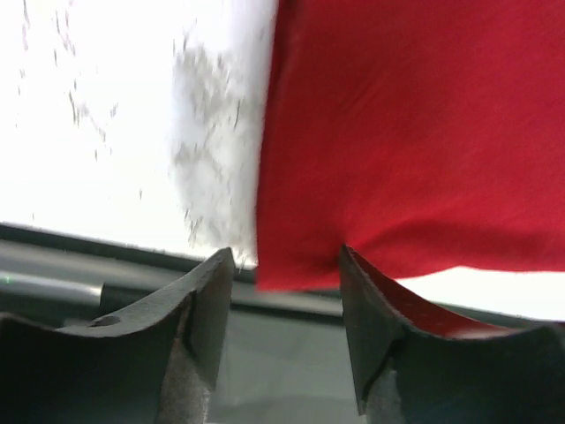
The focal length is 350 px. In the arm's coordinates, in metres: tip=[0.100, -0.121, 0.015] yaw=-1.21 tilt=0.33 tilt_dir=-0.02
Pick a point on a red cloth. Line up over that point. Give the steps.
Red cloth: at (415, 141)
Spot straight below the gripper: (282, 251)
Gap right in the image ≈ 0.051 m
Gap up in the image ≈ 0.049 m
Image right, in the arm's axes = (cos(yaw), sin(yaw)) = (cos(-1.21), sin(-1.21)) = (0.353, -0.936)
Image up, in the arm's axes = (-sin(yaw), cos(yaw)) = (0.936, 0.353)
Move = gap right * image right + gap up * image up = 0.051 * (0.353, -0.936) + 0.049 * (0.936, 0.353) = (0.064, -0.030) m
Goal = tip + move = (0.100, -0.121) + (0.064, -0.030) = (0.164, -0.151) m
Distance to move = sqrt(0.064^2 + (-0.030)^2) = 0.071 m
Already lined up (within 0.02 m)? 0.071 >= 0.02, so no
